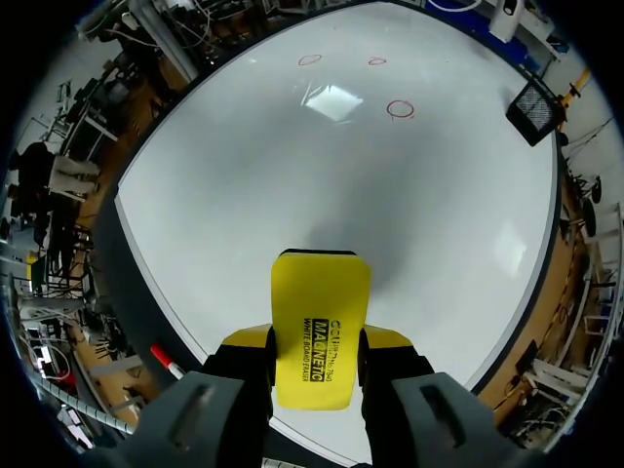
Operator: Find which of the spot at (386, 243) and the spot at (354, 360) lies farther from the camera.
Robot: the spot at (386, 243)
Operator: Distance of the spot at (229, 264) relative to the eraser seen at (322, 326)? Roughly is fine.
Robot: around 13 cm
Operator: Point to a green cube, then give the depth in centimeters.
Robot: green cube not found
